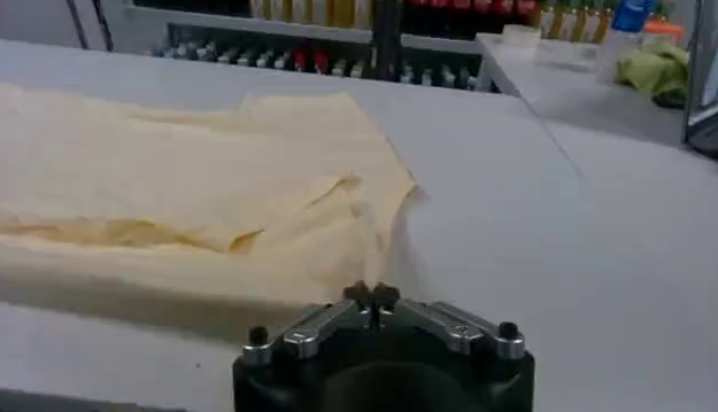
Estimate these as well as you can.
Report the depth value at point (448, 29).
Somewhere near 133.2 cm.
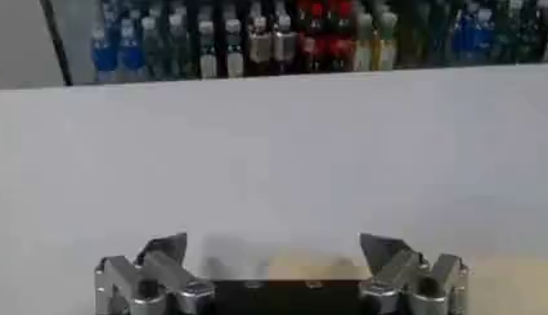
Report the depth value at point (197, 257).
Somewhere near 23.7 cm.
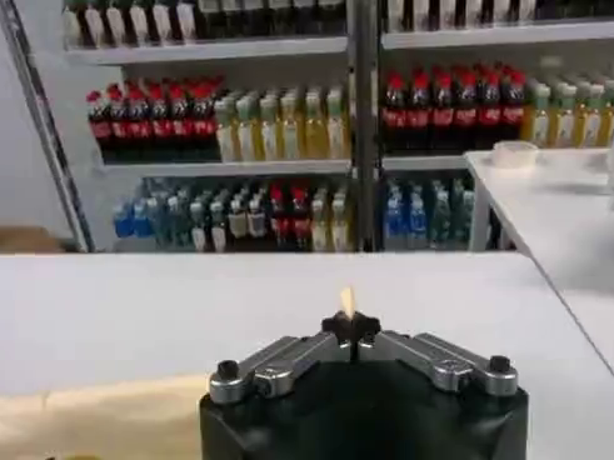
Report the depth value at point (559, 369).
Somewhere near 37.9 cm.
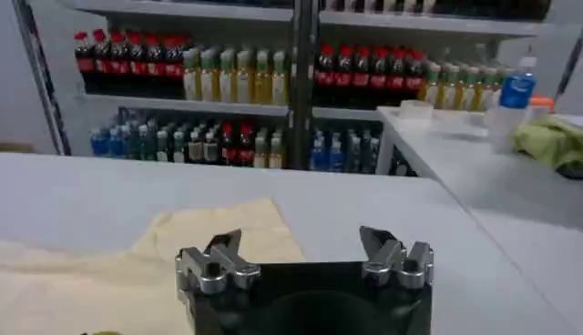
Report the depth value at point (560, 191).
Somewhere near 53.7 cm.
